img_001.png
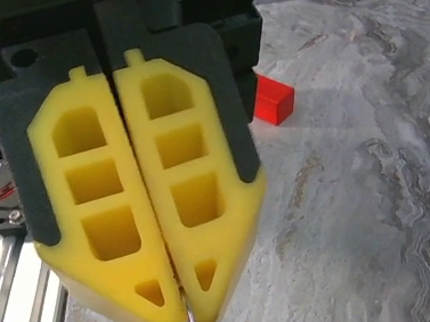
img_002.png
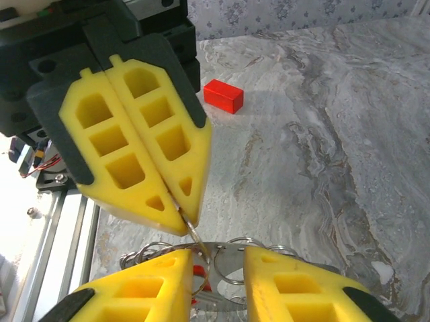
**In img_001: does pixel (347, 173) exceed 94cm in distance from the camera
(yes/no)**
No.

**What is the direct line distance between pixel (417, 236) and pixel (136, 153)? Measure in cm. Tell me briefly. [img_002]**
Close to 31.4cm.

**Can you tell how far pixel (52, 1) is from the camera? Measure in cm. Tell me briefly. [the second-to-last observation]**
About 10.7cm.

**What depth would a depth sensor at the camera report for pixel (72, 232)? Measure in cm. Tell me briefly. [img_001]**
The camera is 9.0cm from pixel (72, 232).

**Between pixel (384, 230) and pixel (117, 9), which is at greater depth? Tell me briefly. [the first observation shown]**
Probably pixel (384, 230).

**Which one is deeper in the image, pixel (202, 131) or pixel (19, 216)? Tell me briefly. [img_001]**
I'd go with pixel (19, 216).

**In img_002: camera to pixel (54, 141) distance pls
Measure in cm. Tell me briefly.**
The depth is 8.5cm.

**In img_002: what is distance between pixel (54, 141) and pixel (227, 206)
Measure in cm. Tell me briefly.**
Around 24.3cm.

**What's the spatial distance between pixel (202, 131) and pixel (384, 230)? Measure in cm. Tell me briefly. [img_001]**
I'd say 29.2cm.

